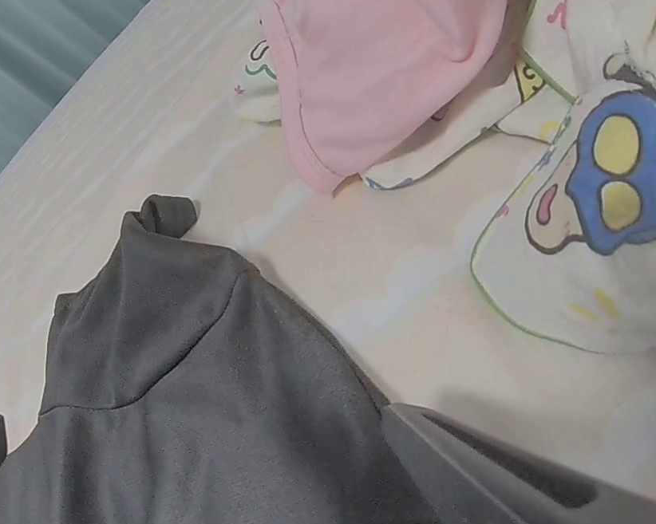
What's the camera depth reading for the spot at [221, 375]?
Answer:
158 millimeters
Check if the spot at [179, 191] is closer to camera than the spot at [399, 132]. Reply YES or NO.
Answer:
NO
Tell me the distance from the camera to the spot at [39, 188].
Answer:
531 millimeters
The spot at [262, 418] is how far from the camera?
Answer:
145 millimeters
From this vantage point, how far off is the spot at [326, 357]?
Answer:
139 millimeters
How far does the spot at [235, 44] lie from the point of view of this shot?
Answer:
326 millimeters
